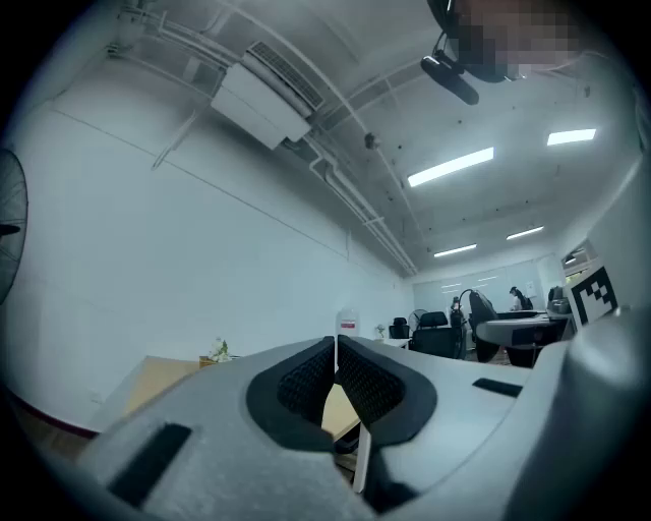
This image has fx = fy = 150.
How far does the camera sit from the surface at (322,262)?

202 centimetres.

How far does the camera sit from the surface at (199,306)?

88 centimetres.

How far does the camera sit from the surface at (456,338)?

136 centimetres.

How far does the camera sit from the surface at (354,284)?

250 centimetres.

How far does the camera sit from the surface at (229,243)?

115 centimetres.

How far does the camera sit from the surface at (236,171)?

130 centimetres.

Measure the surface at (199,306) to the surface at (322,262), straight line.

145 centimetres.

